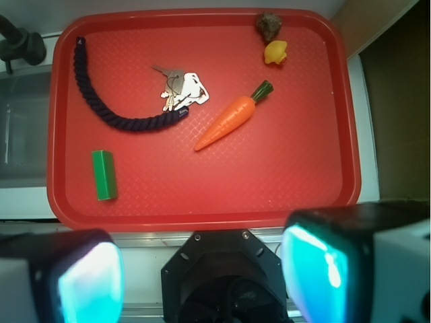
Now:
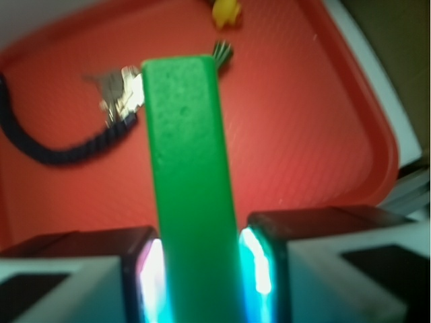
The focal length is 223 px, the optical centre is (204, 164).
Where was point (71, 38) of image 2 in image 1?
[150, 30]
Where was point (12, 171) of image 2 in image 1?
[78, 121]
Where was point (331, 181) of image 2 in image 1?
[307, 198]
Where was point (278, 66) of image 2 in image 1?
[298, 107]
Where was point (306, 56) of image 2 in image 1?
[321, 105]
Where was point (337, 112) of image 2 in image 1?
[328, 152]
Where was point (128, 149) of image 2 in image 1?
[175, 133]
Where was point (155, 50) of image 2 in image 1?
[214, 64]
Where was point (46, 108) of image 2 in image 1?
[118, 81]
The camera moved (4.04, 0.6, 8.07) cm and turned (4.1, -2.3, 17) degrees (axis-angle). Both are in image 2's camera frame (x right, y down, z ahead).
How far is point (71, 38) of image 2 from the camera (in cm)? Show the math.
Match in image 1: (150, 30)
Lens distortion: too large to triangulate
Estimated depth ≈ 23.9 cm
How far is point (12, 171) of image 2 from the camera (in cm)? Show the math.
Match in image 1: (78, 121)
Lens distortion: too large to triangulate
Estimated depth ≈ 22.3 cm
